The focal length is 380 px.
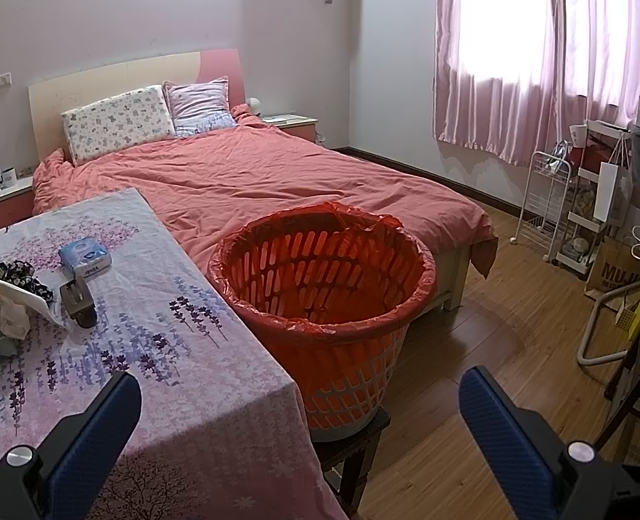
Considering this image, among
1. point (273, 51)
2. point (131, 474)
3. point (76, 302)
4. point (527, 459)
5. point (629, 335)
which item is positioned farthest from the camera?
point (273, 51)

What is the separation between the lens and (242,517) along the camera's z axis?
284 millimetres

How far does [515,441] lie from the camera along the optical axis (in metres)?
0.07

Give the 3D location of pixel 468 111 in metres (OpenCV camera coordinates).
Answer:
(1.019, -1.006, 2.351)

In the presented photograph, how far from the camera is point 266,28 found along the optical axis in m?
2.50

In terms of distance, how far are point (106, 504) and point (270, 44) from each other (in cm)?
299.1

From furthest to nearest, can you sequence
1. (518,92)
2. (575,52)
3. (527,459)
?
(518,92), (575,52), (527,459)

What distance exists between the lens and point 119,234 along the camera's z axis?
49.8cm

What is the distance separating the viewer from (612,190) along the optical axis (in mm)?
1325

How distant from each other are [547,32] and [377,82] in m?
1.57

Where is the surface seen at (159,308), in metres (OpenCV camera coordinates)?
(-0.157, 0.048, 0.352)

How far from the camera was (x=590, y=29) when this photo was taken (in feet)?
4.68

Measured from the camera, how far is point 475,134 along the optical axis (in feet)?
7.72

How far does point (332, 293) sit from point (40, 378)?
445 mm

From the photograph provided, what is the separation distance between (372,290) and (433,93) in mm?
2453

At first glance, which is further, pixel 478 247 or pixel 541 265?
pixel 541 265

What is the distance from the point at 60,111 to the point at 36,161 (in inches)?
14.09

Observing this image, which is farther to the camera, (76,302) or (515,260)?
(515,260)

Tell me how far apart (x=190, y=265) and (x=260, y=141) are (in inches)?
66.60

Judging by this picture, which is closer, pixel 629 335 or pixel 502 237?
pixel 629 335

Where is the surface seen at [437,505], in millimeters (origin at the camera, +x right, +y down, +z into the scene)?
(305, 619, 796)

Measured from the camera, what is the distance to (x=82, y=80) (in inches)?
71.83

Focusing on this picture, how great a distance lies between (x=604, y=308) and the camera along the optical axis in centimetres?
144.9
